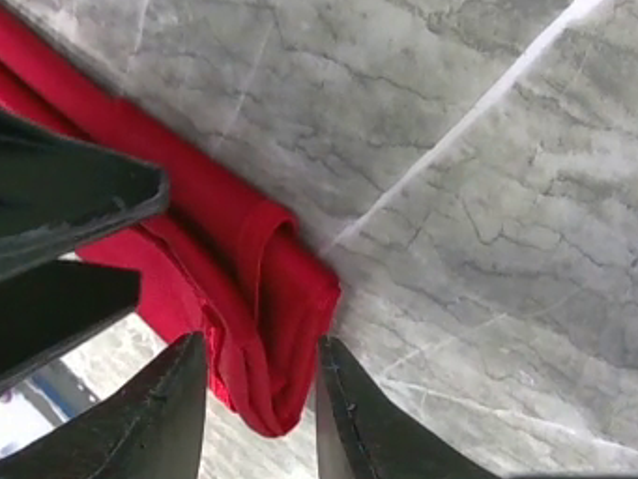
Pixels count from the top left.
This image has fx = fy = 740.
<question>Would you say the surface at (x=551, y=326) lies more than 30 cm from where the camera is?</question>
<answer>No</answer>
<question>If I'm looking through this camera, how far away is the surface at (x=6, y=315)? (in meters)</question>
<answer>Approximately 0.189 m</answer>
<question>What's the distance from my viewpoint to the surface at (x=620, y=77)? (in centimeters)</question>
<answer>Approximately 11.1 cm</answer>
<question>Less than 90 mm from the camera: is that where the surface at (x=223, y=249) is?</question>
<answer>No</answer>
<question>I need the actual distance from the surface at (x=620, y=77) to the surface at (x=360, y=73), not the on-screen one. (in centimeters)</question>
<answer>Approximately 5.1 cm</answer>
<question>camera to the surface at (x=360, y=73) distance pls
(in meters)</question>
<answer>Approximately 0.145 m</answer>
